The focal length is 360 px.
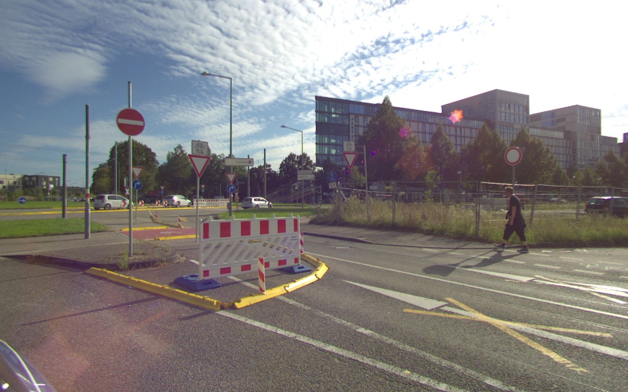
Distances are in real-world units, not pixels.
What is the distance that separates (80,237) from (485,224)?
47.7ft

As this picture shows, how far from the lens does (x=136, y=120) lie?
25.9 feet

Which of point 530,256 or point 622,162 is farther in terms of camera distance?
point 622,162

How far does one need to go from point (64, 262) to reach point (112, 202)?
98.7ft

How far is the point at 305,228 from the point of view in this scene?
16.0 metres

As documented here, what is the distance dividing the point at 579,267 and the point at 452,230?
5.30 meters

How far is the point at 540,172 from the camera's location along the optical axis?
59853mm

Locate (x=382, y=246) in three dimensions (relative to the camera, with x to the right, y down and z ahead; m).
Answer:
(2.03, 1.47, 10.74)

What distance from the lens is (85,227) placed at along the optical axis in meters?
15.2

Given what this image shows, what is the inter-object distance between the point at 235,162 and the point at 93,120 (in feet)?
58.0

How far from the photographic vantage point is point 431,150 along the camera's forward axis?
5273 cm

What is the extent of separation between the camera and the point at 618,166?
74733 mm

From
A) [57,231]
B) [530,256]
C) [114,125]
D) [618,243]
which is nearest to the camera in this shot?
[114,125]

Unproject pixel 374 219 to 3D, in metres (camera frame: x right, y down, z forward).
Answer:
(2.69, 0.99, 15.84)

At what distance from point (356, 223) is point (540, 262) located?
8.73 meters

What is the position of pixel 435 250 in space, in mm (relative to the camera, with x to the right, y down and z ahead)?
(3464, 1500, 10281)

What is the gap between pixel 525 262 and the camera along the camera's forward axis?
28.0 ft

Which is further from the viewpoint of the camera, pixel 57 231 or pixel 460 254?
pixel 57 231

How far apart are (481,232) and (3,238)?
652 inches

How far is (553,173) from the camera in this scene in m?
67.7

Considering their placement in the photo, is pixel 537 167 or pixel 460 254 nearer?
pixel 460 254

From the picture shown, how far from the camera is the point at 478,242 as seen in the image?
11384 mm

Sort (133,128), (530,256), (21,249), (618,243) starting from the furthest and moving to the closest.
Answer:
(618,243) → (21,249) → (530,256) → (133,128)
